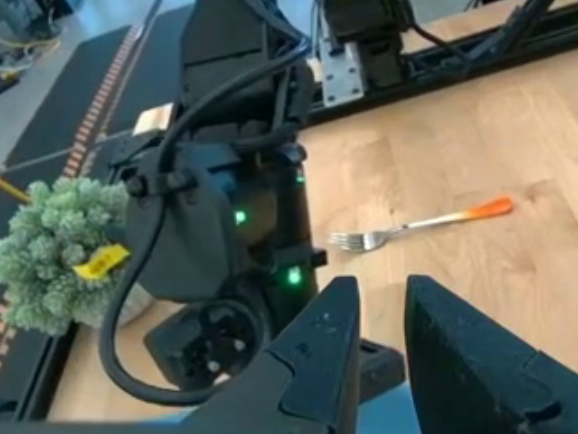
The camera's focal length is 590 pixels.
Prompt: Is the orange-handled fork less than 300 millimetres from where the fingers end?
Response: No

